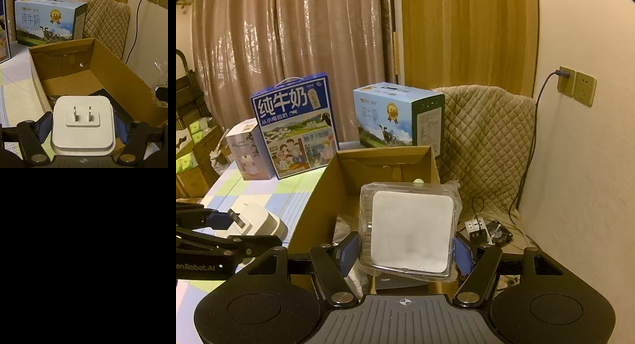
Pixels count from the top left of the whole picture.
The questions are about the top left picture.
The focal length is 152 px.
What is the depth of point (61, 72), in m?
0.495
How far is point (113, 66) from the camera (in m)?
0.420
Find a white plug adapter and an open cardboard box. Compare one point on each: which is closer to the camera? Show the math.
White plug adapter: pixel (82, 122), depth ≈ 11.8 cm
Open cardboard box: pixel (114, 69), depth ≈ 42.3 cm
Comparison: 11.8 < 42.3
Closer to the camera: white plug adapter
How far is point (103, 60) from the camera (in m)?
0.462
